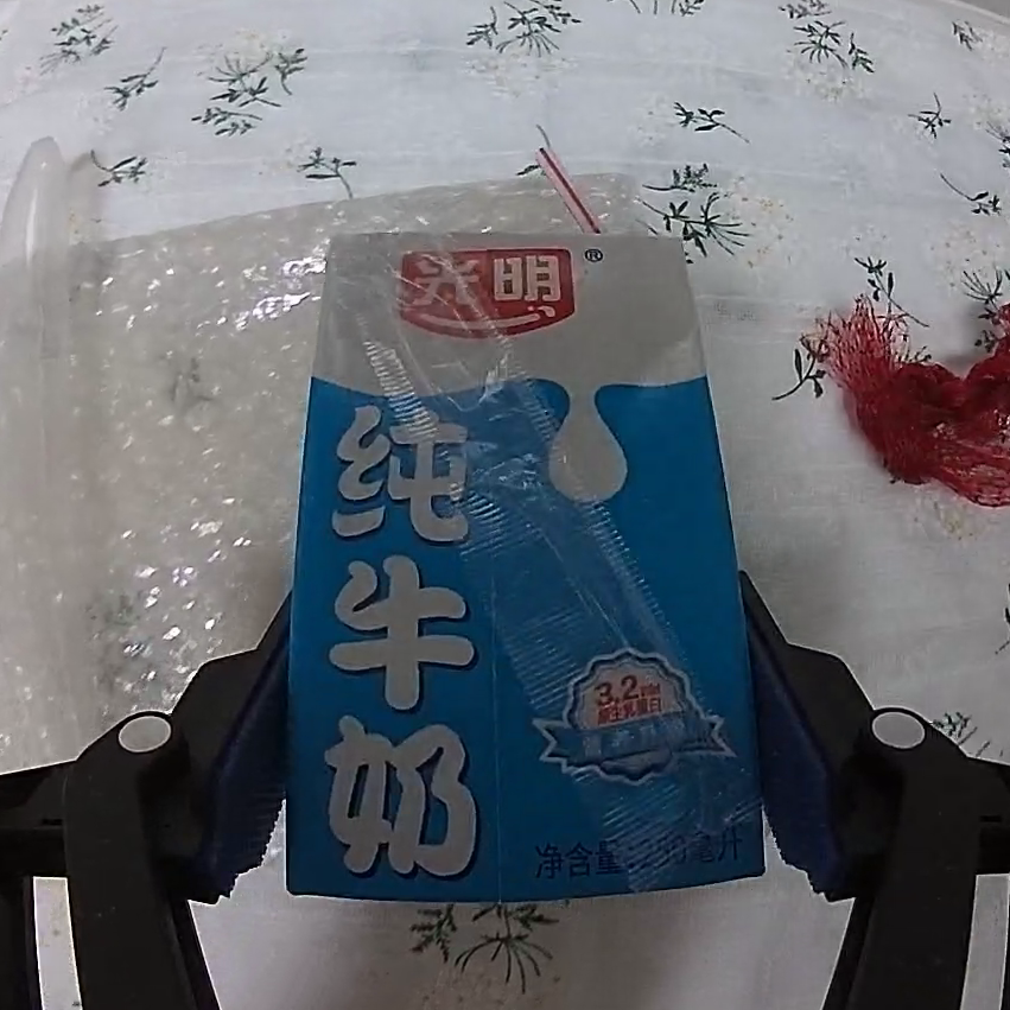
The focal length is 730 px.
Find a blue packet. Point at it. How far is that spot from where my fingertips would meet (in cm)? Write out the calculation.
Where the fingertips would meet: pixel (516, 608), depth: about 13.1 cm
Blue packet: pixel (521, 646), depth: about 9.0 cm
Forward = object depth - fingertip depth = 9.0 - 13.1 = -4.1 cm
Right of the fingertips: about 0.1 cm
Down from the fingertips: about -0.6 cm
Distance = sqrt(forward^2 + right^2 + down^2) = sqrt((-4.1)^2 + 0.1^2 + (-0.6)^2) = 4.1 cm
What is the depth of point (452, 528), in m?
0.10
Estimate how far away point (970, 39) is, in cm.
27.3
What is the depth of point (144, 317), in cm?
19.4
